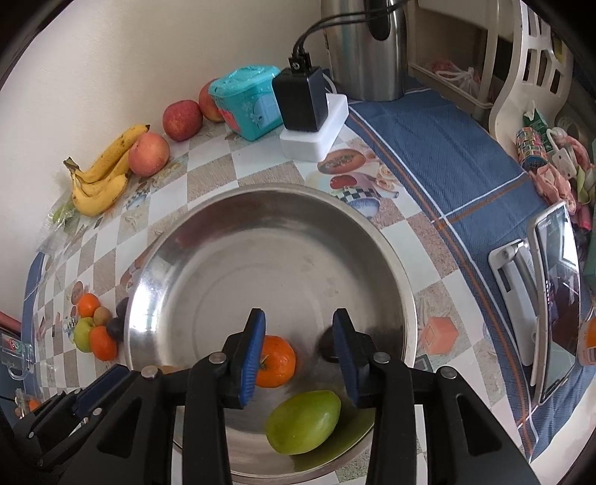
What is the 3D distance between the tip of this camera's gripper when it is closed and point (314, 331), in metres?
0.04

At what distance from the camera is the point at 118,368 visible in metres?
0.12

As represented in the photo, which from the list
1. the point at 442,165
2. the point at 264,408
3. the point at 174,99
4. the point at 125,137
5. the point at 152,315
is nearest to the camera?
the point at 264,408

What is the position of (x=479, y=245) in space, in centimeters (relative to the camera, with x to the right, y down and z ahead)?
(16.4, -1.0, 15.7)

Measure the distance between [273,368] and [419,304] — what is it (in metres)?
0.11

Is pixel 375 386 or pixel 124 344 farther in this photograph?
pixel 124 344

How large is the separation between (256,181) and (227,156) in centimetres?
7.3

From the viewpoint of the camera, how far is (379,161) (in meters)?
0.21

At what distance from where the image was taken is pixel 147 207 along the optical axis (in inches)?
10.25

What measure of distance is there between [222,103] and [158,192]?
0.483 feet

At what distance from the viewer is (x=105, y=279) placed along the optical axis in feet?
0.75

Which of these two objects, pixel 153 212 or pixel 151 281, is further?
pixel 153 212

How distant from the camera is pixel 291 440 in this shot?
10.0 centimetres

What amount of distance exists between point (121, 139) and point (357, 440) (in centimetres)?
49.1

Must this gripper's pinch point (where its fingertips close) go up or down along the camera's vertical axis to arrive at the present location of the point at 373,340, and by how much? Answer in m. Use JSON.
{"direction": "down", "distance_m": 0.021}

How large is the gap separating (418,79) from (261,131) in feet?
1.09

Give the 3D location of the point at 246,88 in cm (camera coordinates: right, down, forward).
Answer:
(-5.6, -18.4, 19.8)

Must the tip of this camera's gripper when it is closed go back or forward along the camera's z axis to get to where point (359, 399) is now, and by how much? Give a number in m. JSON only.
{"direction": "back", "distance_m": 0.066}

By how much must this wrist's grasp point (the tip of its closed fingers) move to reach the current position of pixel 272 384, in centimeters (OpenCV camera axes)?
(-1.7, 4.5, 0.0)

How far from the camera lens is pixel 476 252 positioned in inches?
6.12

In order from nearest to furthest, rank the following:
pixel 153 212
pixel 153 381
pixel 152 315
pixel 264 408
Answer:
pixel 153 381 < pixel 264 408 < pixel 152 315 < pixel 153 212

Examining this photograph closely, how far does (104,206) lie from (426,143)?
1.625 feet

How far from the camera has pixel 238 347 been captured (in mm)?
85

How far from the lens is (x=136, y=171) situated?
27.1cm

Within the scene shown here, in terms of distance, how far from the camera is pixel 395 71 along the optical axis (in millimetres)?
232

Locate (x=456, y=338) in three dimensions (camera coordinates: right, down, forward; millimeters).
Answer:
(119, 61, 132)

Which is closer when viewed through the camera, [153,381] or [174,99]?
[153,381]
